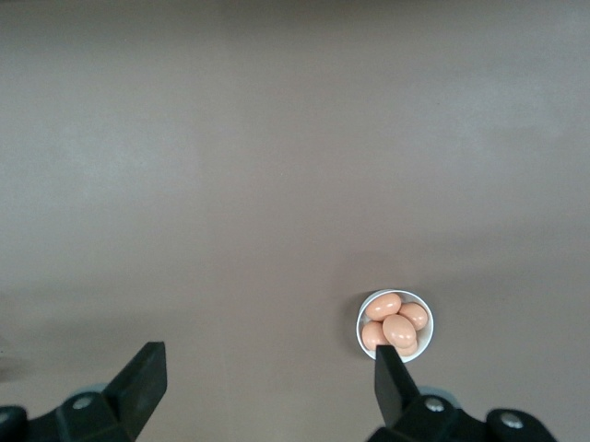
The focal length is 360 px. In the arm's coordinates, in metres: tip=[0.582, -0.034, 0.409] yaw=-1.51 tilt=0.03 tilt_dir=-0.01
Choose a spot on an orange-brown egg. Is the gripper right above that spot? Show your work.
Orange-brown egg: at (383, 306)
Spot straight below the gripper: (287, 237)
Offset right in the image ≈ 0.148 m
Offset up in the image ≈ -0.104 m
Image right, in the arm's axes = (cos(yaw), sin(yaw)) = (cos(-1.51), sin(-1.51)) = (0.061, -0.998)
Image up, in the arm's axes = (-sin(yaw), cos(yaw)) = (0.998, 0.061)
Move = offset right × image right + offset up × image up = 0.148 × (0.061, -0.998) + (-0.104) × (0.998, 0.061) = (-0.095, -0.154) m
Target = tip + move = (0.582, -0.034) + (-0.095, -0.154) = (0.487, -0.188) m
Length of the move = √((-0.095)² + (-0.154)²) = 0.181 m
Lined up (within 0.02 m)? 0.181 ≥ 0.02, so no
